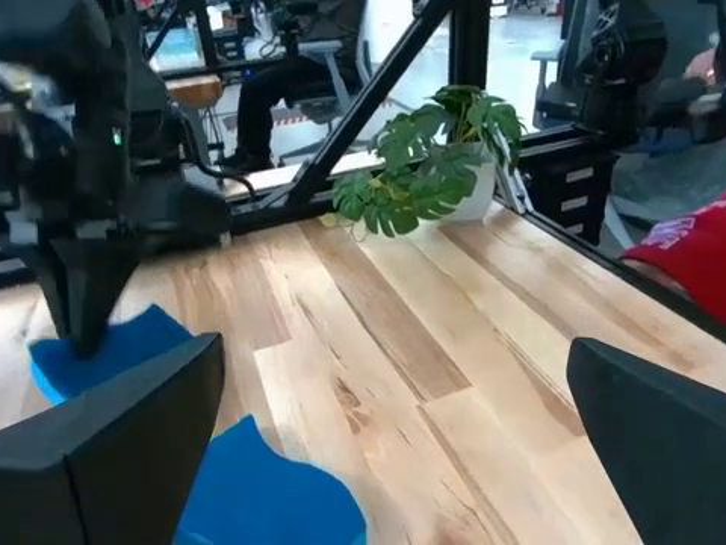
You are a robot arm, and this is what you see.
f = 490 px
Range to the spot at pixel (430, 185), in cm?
about 45.3 centimeters
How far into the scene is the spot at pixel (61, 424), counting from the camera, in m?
about 0.064 meters
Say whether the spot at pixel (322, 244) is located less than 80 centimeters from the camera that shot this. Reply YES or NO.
YES
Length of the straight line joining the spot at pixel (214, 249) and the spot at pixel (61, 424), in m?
about 0.479 meters
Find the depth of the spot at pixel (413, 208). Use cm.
about 46.5 centimeters
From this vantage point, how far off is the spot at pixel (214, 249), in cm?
about 52.6 centimeters
